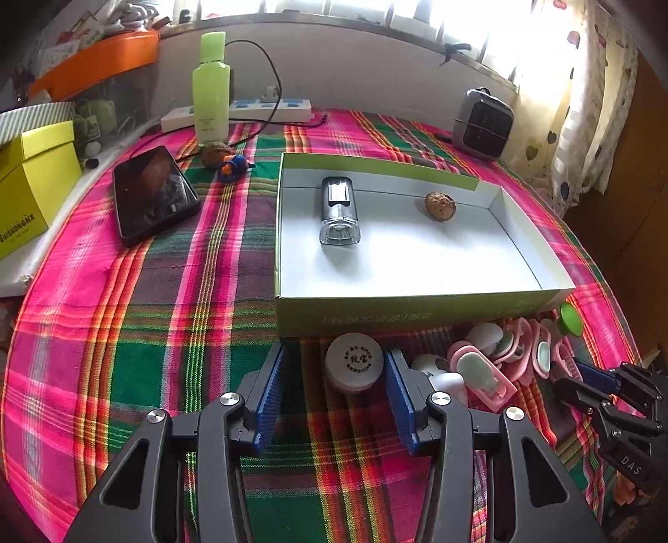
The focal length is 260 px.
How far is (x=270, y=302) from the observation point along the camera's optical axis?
14.4 cm

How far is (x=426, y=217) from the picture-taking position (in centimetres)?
22.0

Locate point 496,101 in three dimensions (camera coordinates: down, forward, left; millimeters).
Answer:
(-334, 310, -297)

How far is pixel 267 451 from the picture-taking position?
0.097 metres

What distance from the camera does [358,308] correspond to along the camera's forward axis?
115 mm

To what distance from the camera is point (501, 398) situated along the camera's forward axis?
0.106 m

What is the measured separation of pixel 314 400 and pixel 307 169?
0.587 feet

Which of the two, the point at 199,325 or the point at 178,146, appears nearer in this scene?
the point at 199,325

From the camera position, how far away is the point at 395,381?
93mm

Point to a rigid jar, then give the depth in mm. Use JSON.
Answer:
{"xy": [354, 368], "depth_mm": 114}

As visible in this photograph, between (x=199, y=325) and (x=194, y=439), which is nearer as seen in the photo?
(x=194, y=439)

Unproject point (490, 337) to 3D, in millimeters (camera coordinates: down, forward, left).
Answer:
(31, 127, -91)

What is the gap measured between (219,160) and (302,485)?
0.871 ft

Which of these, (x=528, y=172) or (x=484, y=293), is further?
(x=528, y=172)

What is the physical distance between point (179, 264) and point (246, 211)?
0.068 metres

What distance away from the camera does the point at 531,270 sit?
20.4 cm

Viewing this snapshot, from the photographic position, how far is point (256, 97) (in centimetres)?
44.0

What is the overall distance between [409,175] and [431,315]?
0.150m
